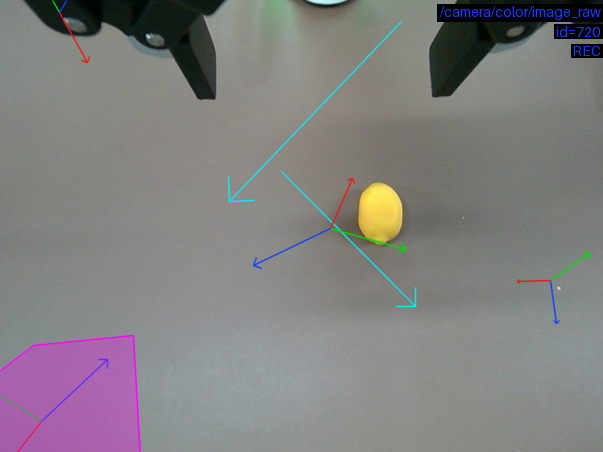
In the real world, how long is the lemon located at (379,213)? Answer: 0.090 m
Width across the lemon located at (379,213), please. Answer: 0.063 m
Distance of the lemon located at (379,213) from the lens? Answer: 0.507 m
